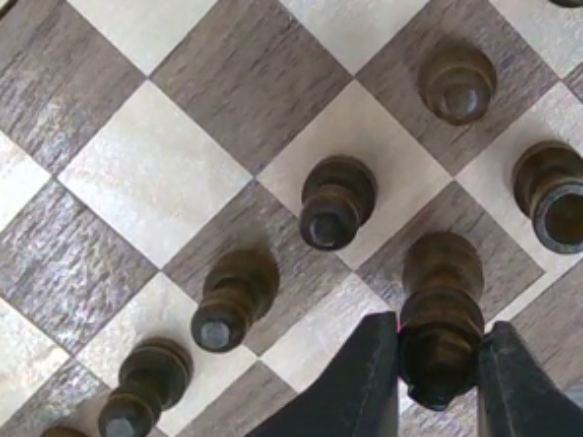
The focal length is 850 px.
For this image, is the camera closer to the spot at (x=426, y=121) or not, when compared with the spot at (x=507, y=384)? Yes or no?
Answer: no
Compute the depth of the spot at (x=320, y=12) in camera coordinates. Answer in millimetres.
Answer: 175
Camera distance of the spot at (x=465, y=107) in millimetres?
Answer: 148
